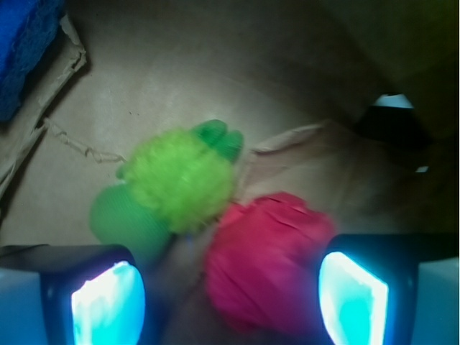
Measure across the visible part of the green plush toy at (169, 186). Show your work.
Physical size: about 4.2 cm
Endpoints: (137, 147), (203, 226)
Size in pixels = sqrt((203 - 137)^2 + (226 - 147)^2) = 103 px
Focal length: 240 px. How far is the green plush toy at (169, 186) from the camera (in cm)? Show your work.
Depth = focal length * physical size / size in pixels = 240 * 4.2 / 103 = 9.8 cm
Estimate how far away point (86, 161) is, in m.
0.117
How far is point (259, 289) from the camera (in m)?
0.081
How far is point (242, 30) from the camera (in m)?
0.114
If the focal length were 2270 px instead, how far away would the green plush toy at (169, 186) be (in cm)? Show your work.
Depth = focal length * physical size / size in pixels = 2270 * 4.2 / 103 = 92.6 cm
